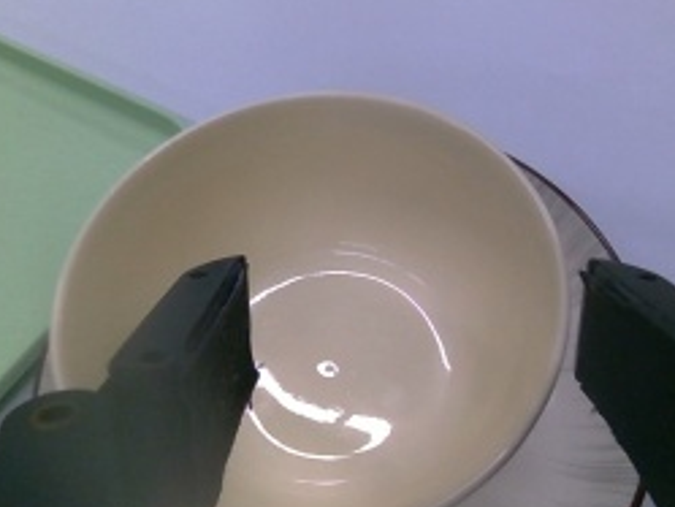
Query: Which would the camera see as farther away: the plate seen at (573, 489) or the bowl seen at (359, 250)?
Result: bowl
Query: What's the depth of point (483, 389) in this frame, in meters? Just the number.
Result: 0.161
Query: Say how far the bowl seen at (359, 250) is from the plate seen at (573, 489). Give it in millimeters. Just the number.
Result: 93
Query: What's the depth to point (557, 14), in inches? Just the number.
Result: 11.6
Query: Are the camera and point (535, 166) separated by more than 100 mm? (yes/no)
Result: Yes
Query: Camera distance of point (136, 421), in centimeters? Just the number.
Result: 7.2
